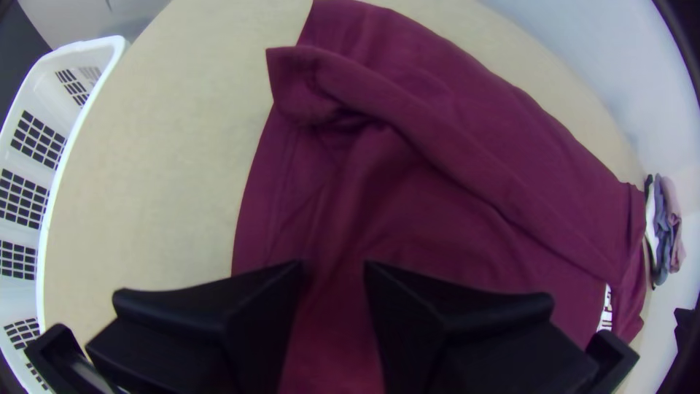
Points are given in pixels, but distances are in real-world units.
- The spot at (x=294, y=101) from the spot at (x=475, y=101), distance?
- ~0.147 m
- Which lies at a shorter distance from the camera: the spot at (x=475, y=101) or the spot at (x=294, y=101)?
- The spot at (x=294, y=101) is nearer.
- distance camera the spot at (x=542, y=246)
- Depth: 0.156 m.
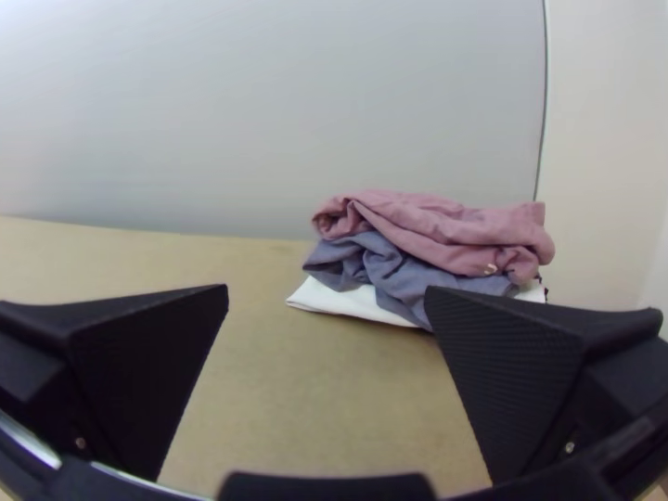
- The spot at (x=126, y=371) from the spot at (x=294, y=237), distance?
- ~0.579 m
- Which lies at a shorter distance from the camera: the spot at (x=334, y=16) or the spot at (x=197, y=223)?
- The spot at (x=334, y=16) is nearer.
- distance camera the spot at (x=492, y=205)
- Depth: 0.667 m.
